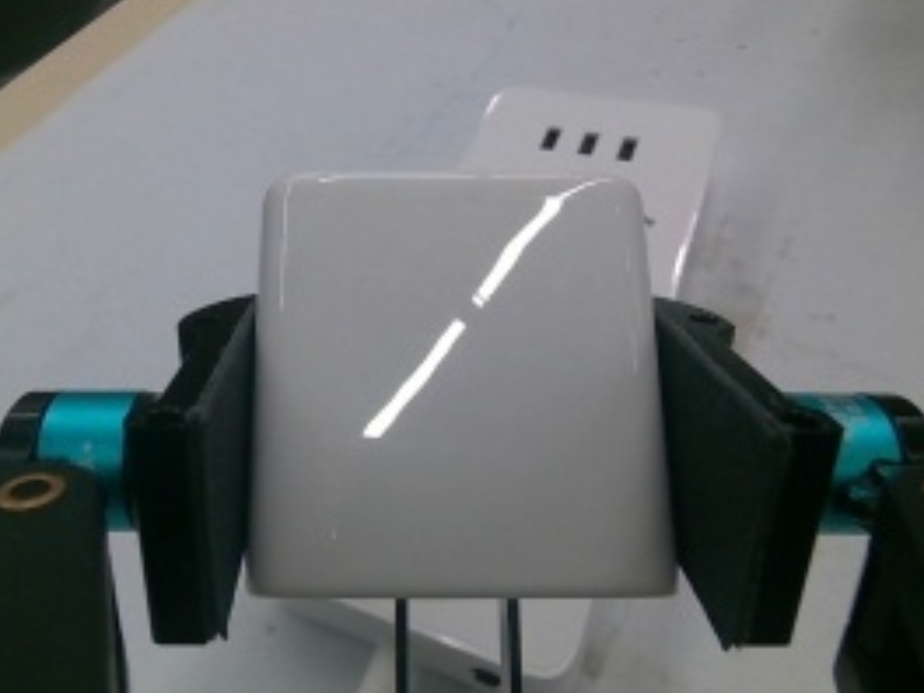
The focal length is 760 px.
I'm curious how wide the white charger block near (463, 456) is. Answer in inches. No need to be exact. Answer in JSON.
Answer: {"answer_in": 2}
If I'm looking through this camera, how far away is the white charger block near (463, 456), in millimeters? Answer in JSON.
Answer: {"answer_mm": 90}
